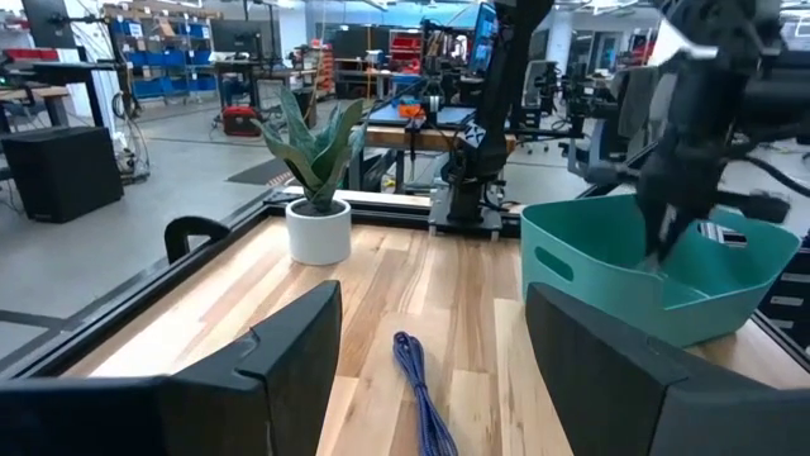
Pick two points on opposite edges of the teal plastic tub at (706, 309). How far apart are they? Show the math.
Real span ≈ 26.6 cm
Edge pixels: (522, 223), (762, 296)
Span in pixels = √((762 - 522)² + (296 - 223)²) = 251 px
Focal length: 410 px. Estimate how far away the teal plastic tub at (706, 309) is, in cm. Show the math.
Distance = focal length × real span / span in pixels = 410 × 26.6 / 251 = 43.5 cm
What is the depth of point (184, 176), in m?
3.767
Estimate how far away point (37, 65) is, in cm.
304.9
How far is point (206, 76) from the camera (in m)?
5.248
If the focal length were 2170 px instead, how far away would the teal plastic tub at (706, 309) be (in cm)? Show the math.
Distance = focal length × real span / span in pixels = 2170 × 26.6 / 251 = 230.0 cm
